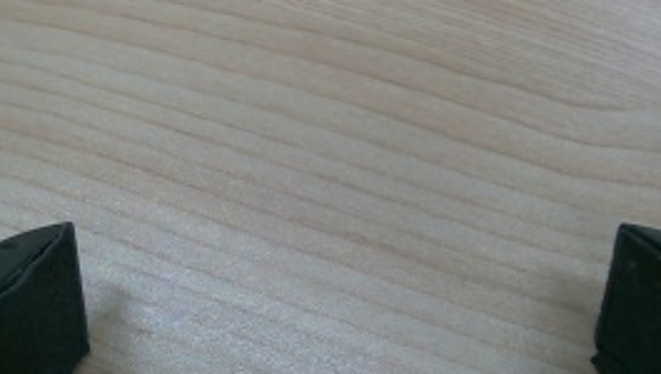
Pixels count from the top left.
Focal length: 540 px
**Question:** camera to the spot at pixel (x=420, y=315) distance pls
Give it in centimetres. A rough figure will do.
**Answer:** 10 centimetres

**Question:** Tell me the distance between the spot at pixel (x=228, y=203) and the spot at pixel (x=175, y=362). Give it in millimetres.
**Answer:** 32 millimetres

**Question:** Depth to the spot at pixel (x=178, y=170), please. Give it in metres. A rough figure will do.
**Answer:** 0.11 metres

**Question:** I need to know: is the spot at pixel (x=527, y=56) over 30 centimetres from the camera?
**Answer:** No

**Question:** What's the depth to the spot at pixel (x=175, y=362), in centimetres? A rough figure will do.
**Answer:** 9 centimetres

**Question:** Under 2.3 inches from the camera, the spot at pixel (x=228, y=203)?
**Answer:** No

